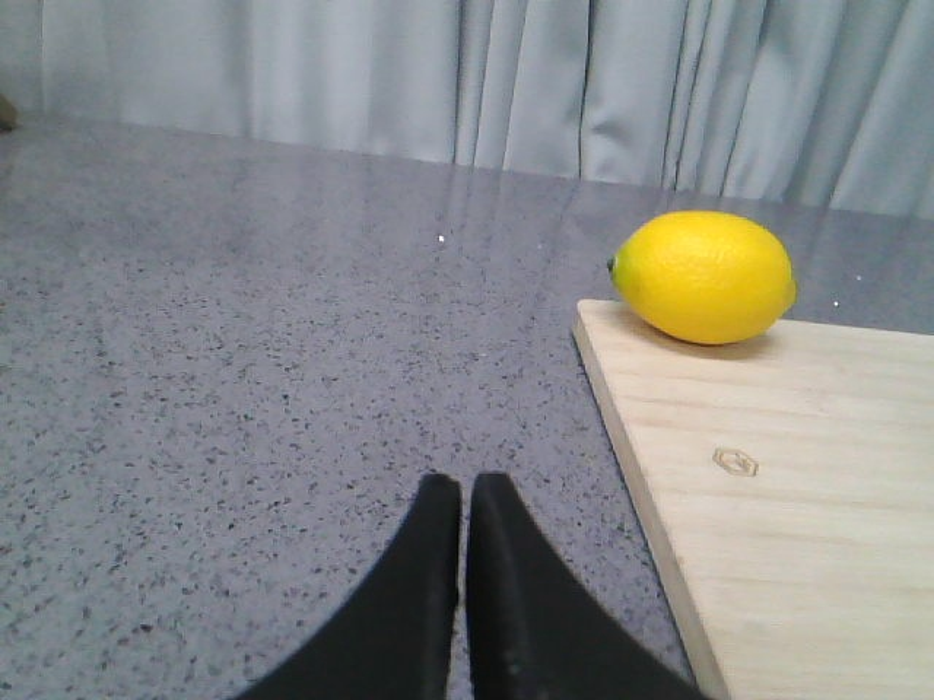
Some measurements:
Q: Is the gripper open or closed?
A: The gripper looks closed, with its two dark fingers almost touching.
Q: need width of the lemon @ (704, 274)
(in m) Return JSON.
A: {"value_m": 0.085}
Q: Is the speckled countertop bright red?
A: No, it's grey.
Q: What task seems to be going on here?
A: The robot seems to be moving a lemon onto or off a wooden board, though it isn't holding anything yet.
